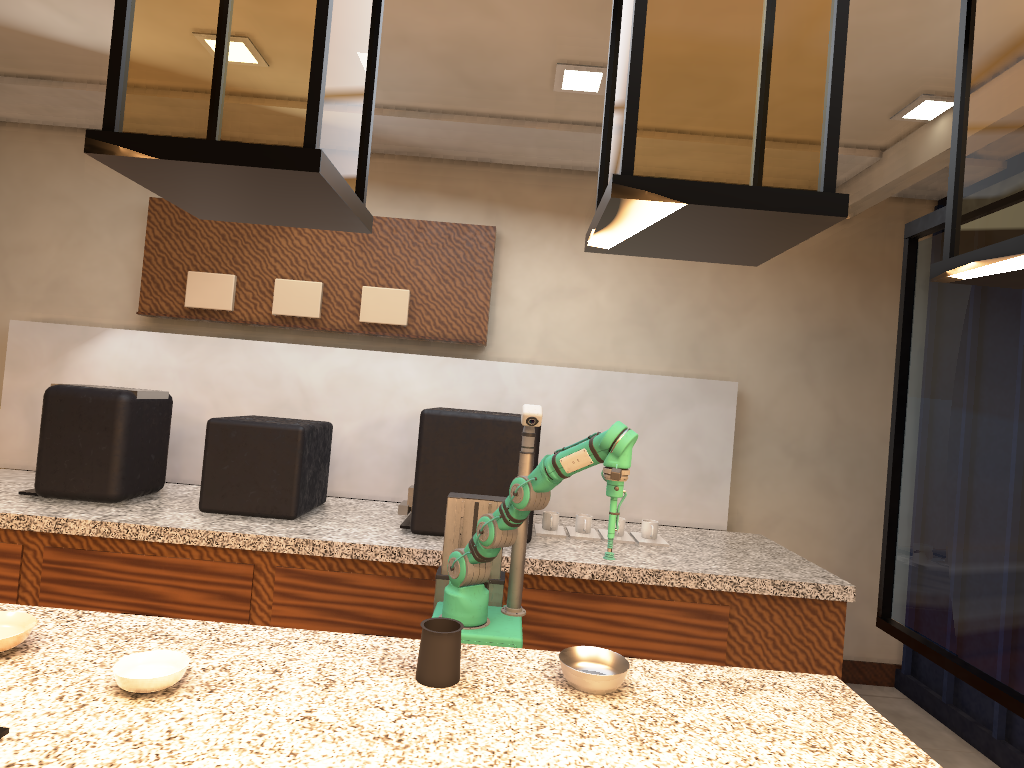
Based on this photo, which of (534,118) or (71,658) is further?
(534,118)

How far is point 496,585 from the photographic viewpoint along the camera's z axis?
2.294 meters

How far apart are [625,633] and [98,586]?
7.812ft

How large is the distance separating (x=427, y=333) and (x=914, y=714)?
11.970ft

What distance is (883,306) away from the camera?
13.582 feet

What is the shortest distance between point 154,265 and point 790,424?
4182 millimetres

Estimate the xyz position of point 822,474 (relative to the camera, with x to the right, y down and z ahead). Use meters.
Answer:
(2.005, 0.584, 4.115)

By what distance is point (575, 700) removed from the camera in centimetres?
152.4

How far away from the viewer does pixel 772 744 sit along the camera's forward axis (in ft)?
4.581

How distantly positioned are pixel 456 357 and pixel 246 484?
1.514 meters

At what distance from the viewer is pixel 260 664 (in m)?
1.571

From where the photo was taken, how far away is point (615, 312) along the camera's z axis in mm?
4141

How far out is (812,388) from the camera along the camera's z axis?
4.128 m

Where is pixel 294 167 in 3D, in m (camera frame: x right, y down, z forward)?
(-0.275, -0.274, 0.807)

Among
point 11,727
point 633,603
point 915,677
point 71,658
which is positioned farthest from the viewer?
point 915,677

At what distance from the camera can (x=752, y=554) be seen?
3339 millimetres

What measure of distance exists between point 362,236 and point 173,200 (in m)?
3.120

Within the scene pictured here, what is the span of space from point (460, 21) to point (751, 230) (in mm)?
2307

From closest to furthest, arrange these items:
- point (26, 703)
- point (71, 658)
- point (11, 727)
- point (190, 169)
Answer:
point (190, 169)
point (11, 727)
point (26, 703)
point (71, 658)

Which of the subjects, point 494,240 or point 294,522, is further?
point 494,240

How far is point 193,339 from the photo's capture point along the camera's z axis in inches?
157.85

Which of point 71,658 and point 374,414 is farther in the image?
point 374,414

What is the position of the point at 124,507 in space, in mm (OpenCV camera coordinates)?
(-1931, 615, 3176)
